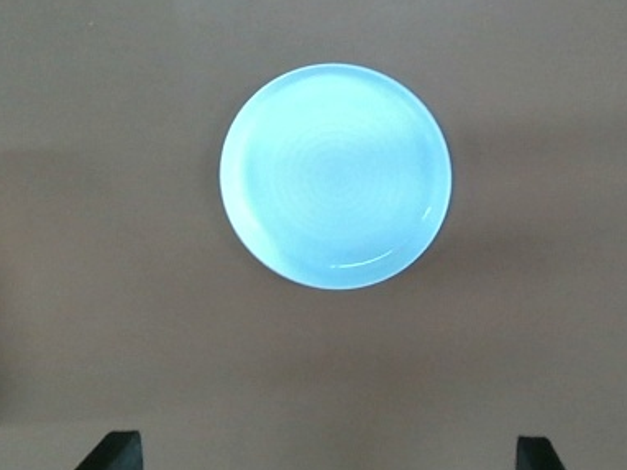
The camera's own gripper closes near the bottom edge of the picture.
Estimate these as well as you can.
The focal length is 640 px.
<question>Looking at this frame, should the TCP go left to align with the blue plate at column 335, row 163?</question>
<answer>yes</answer>
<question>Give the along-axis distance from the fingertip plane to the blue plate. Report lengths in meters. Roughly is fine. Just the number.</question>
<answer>0.36</answer>
